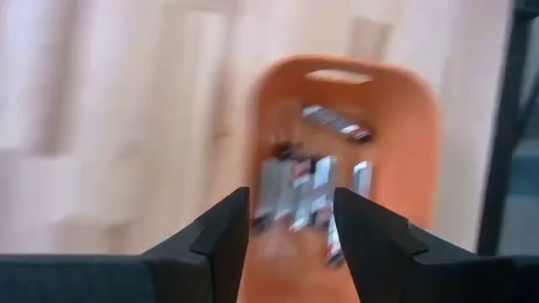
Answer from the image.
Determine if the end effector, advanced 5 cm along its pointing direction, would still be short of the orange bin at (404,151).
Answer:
Yep.
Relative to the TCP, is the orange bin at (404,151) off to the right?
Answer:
Yep.
